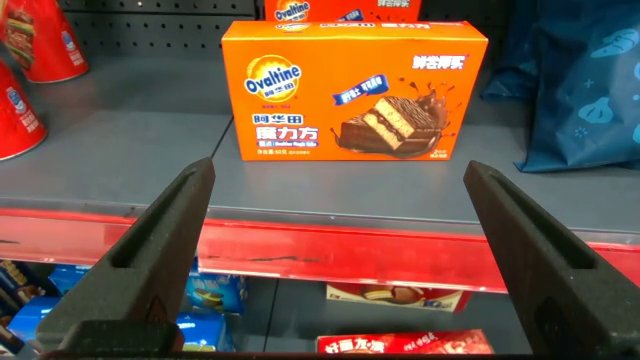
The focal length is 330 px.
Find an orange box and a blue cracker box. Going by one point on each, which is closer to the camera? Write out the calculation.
Orange box: at (350, 90), depth ≈ 24.6 cm
Blue cracker box: at (216, 290), depth ≈ 57.0 cm
Compare the depths: 24.6 < 57.0
Closer to the camera: orange box
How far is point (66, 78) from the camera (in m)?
0.410
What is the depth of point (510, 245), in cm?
9.4
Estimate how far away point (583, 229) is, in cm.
22.7
